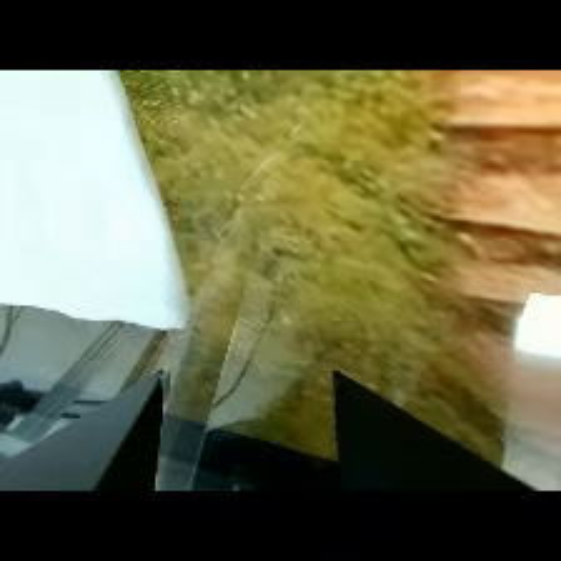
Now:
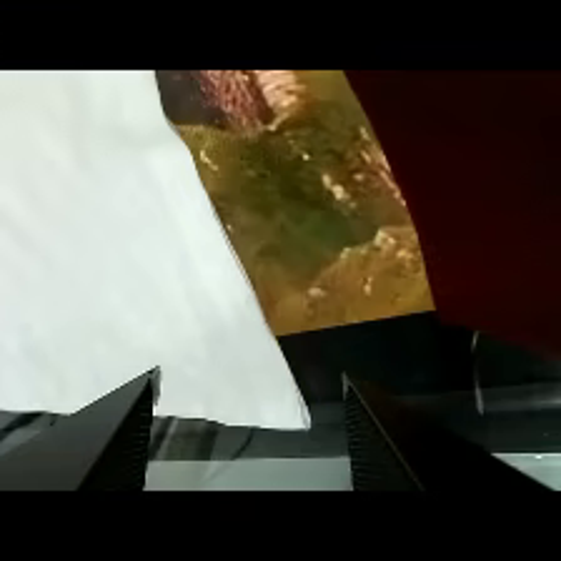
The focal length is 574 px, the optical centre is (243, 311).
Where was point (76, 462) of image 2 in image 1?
on the gripper
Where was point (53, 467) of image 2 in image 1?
on the gripper
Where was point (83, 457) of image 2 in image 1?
on the gripper
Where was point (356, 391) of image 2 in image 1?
on the gripper
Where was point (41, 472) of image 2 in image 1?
on the gripper
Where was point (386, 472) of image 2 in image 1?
on the gripper
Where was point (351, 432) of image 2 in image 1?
on the gripper
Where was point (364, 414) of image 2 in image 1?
on the gripper
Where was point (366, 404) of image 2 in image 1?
on the gripper
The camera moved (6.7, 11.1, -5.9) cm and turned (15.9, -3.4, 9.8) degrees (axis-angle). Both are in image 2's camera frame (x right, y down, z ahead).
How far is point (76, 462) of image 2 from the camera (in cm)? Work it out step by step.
Match in image 1: it moves with the camera, so can't triangulate
Depth by eye ≈ 13.1 cm
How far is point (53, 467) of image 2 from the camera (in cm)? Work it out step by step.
Match in image 1: it moves with the camera, so can't triangulate
Depth by eye ≈ 12.8 cm
